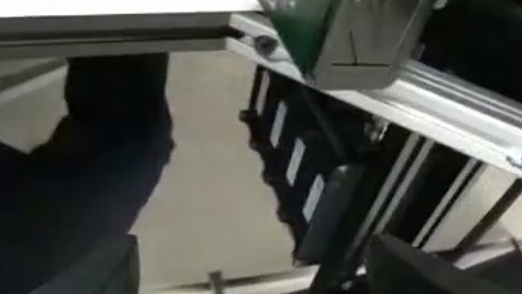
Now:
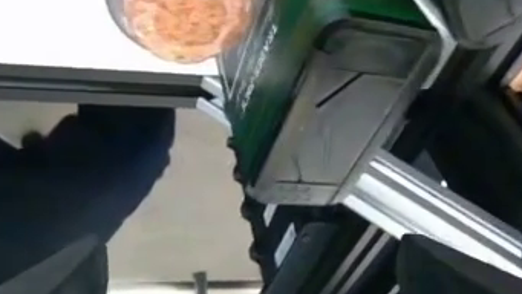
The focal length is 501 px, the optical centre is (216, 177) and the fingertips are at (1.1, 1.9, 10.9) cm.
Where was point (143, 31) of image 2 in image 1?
out of view
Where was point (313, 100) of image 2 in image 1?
out of view
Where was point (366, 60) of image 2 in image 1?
out of view
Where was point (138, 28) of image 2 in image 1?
out of view
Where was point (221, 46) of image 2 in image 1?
out of view
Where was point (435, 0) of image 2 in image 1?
out of view
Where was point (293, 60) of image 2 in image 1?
out of view
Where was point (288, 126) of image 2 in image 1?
[344, 2]
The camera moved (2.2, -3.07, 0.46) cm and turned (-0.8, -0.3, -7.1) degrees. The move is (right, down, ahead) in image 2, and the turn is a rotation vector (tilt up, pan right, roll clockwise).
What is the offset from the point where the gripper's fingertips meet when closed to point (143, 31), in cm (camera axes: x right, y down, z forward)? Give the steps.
Match in image 1: out of view, so can't triangulate
Depth ≈ 12.0 cm
Right of the camera = (x - centre x) × depth / focal length = (143 - 216) × 12.0 / 501 = -1.7 cm
Down from the camera = (y - centre y) × depth / focal length = (31 - 177) × 12.0 / 501 = -3.5 cm
Offset = (right, down, depth) - fingertips = (-1.7, -3.5, 12.0) - (1.1, 1.9, 10.9) = (-2.8, -5.4, 1.1) cm
Would the fingertips close on that exact spot? no
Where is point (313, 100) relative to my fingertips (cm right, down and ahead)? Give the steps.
Match in image 1: out of view, so can't triangulate
Depth ≈ 12.2 cm
Right of the camera = (x - centre x) × depth / focal length = (313 - 216) × 12.2 / 501 = 2.4 cm
Down from the camera = (y - centre y) × depth / focal length = (100 - 177) × 12.2 / 501 = -1.9 cm
Offset = (right, down, depth) - fingertips = (2.4, -1.9, 12.2) - (1.1, 1.9, 10.9) = (1.3, -3.8, 1.3) cm
Would the fingertips close on that exact spot? no
